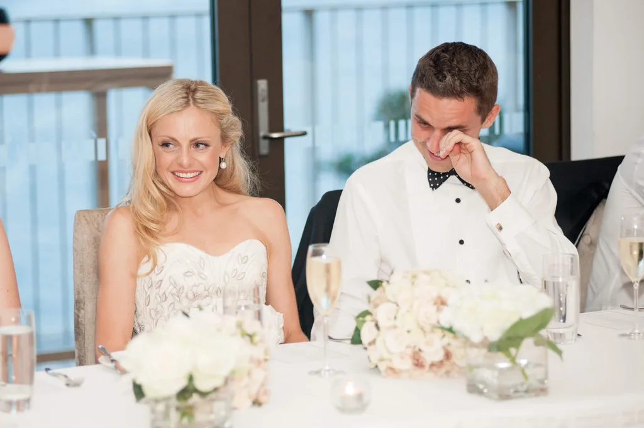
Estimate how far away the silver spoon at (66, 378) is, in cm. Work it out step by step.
Opposite edges: (44, 370), (83, 382)
Physical size across the view: about 6.8 cm
Size in the image = sqrt((83 - 44)^2 + (382 - 370)^2) = 41 px
Focal length: about 1730 px
Depth = focal length * physical size / size in the image = 1730 * 6.8 / 41 = 286.9 cm
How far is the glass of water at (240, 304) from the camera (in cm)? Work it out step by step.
Opposite edges: (254, 283), (254, 320)
Physical size across the view: about 6.0 cm
Size in the image = 320 - 283 = 37 px
Depth = focal length * physical size / size in the image = 1730 * 6.0 / 37 = 280.5 cm
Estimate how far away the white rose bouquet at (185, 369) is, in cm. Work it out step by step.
Opposite edges: (119, 358), (269, 358)
Physical size across the view: about 22.5 cm
Size in the image = 269 - 119 = 150 px
Depth = focal length * physical size / size in the image = 1730 * 22.5 / 150 = 259.5 cm
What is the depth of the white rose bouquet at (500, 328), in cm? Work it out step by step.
Opposite edges: (438, 318), (552, 318)
Physical size across the view: about 18.0 cm
Size in the image = 552 - 438 = 114 px
Depth = focal length * physical size / size in the image = 1730 * 18.0 / 114 = 273.2 cm
